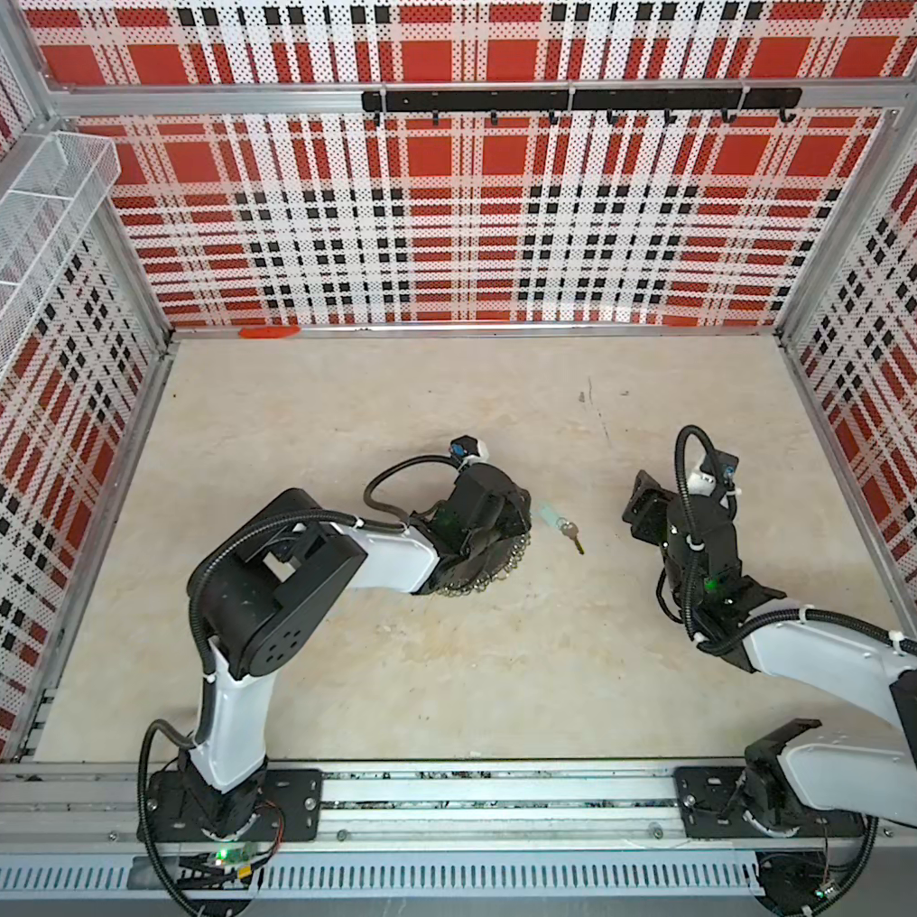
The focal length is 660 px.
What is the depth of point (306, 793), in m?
0.75
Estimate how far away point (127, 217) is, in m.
1.09
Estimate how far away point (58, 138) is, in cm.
91.0
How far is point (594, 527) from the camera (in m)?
1.00
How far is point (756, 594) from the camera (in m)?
0.66
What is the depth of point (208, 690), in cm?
55.2
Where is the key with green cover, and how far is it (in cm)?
(567, 528), 97.9 cm
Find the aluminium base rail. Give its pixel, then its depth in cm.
(400, 838), 73.3 cm
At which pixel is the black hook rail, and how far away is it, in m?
(727, 100), 0.898 m
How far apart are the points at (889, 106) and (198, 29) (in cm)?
95.6
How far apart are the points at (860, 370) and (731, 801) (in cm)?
68.9
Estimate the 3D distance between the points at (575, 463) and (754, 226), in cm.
51.1
